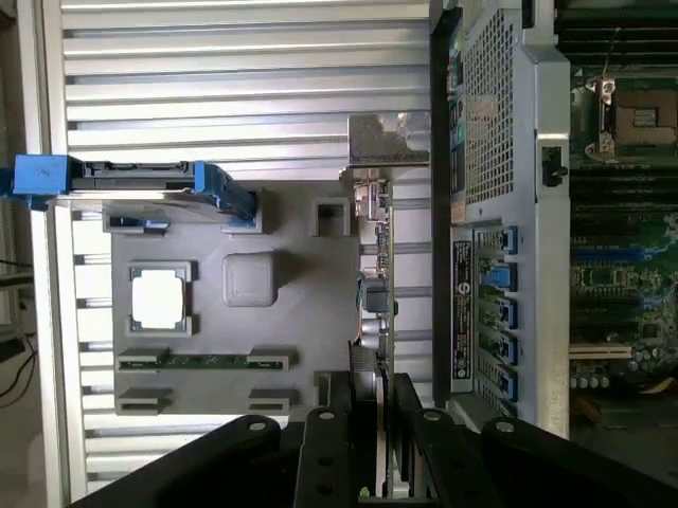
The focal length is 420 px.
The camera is 373 mm above the table.
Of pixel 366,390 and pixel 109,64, pixel 109,64 is lower.
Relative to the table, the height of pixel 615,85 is 21 mm.
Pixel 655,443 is 99 mm above the table.
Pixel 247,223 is 38 mm above the table.
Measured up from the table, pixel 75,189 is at 156 mm.
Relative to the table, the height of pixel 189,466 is 290 mm.
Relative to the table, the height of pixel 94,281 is 0 mm.
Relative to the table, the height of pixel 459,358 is 16 mm.
